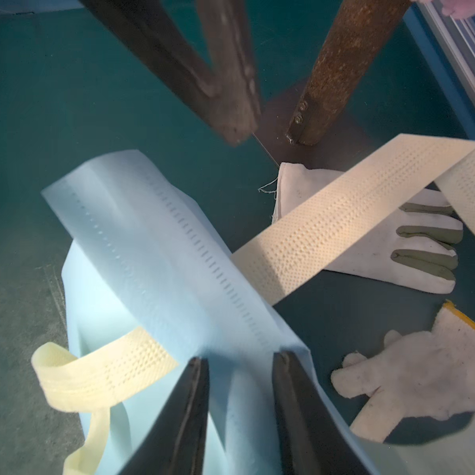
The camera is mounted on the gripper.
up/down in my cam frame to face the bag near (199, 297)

up

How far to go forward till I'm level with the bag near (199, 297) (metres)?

about 0.008 m

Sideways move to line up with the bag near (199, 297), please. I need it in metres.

0.013 m left

